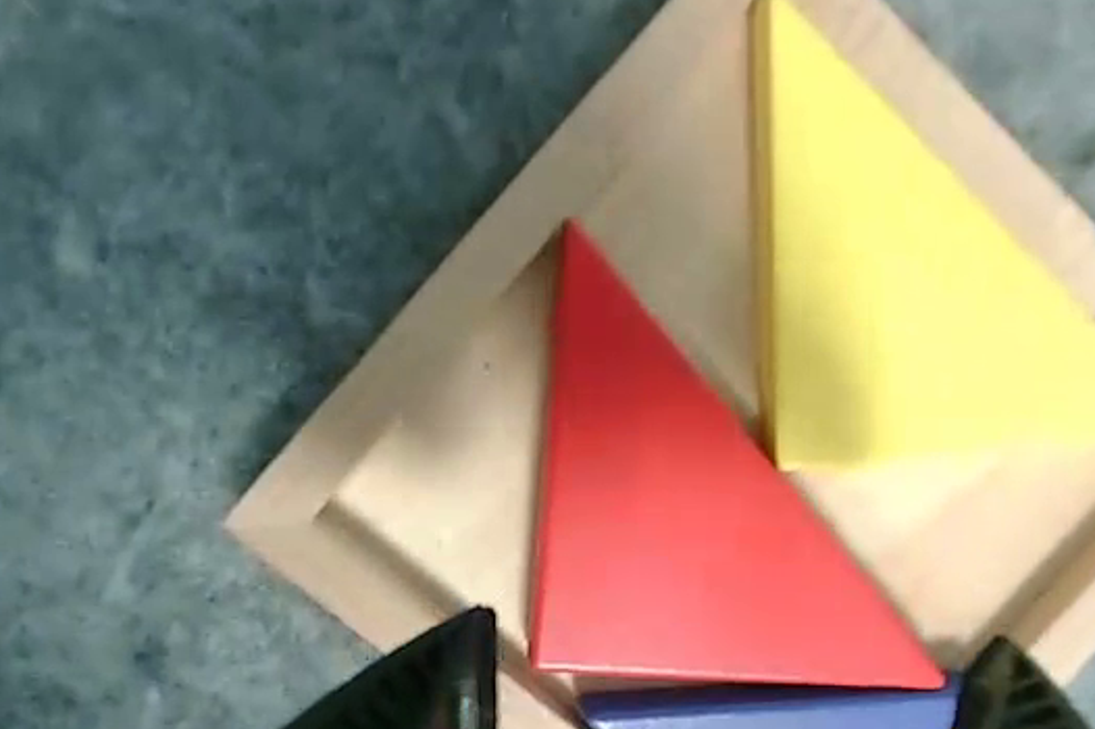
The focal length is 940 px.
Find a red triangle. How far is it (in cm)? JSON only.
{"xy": [685, 565], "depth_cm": 15.0}
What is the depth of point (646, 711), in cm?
15.6
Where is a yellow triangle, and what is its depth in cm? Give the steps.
Pixel: (921, 336)
Edge pixels: (766, 419), (985, 209)
Apparent size = sqrt((985 - 766)**2 + (419 - 209)**2) = 303 px
Physical size ~ 4.6 cm
Depth = focal length * physical size / apparent size = 940 * 4.6 / 303 = 14.3 cm
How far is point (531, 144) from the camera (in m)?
0.14
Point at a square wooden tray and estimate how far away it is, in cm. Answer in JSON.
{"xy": [394, 511], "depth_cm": 15.1}
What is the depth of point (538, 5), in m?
0.14
